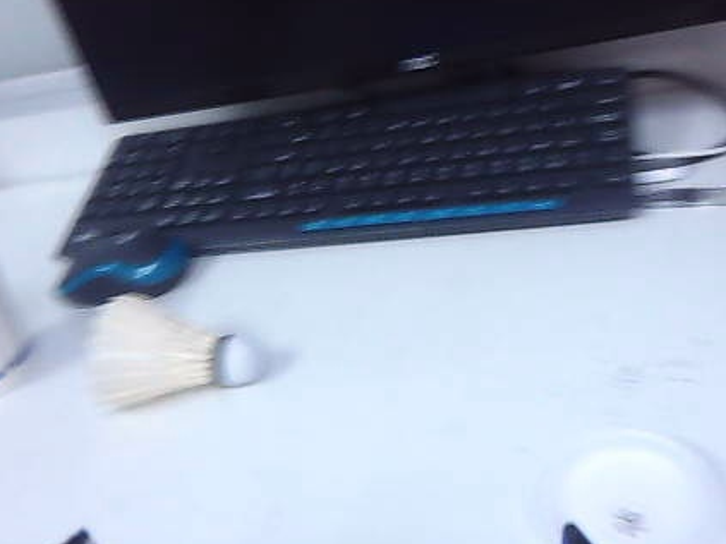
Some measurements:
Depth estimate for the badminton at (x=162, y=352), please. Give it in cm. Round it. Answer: ~42 centimeters
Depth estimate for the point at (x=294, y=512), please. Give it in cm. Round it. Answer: ~35 centimeters
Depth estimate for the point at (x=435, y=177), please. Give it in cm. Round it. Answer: ~53 centimeters
